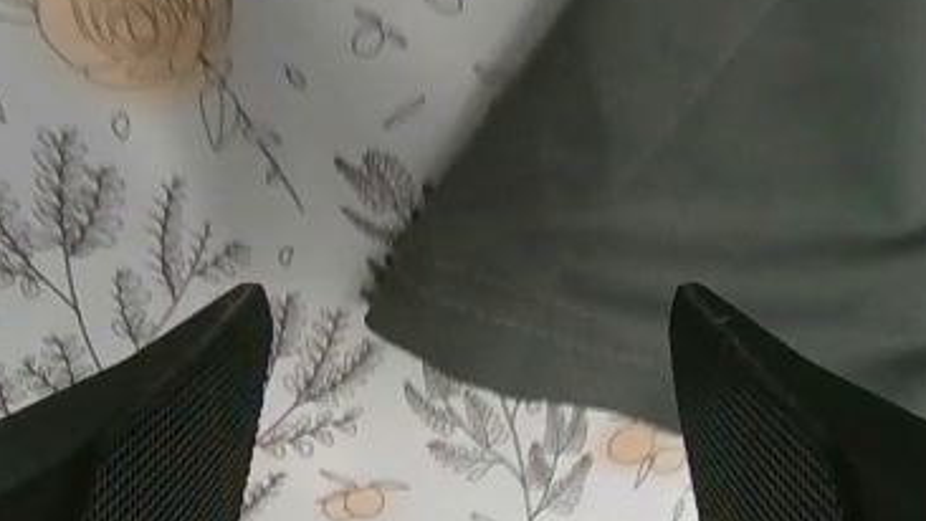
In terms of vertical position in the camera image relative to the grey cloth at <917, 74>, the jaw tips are further down.
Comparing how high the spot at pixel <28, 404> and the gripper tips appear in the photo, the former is lower.
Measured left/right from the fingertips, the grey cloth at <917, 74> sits 74 millimeters to the right.
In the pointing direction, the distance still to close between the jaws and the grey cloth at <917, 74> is 37 millimeters.
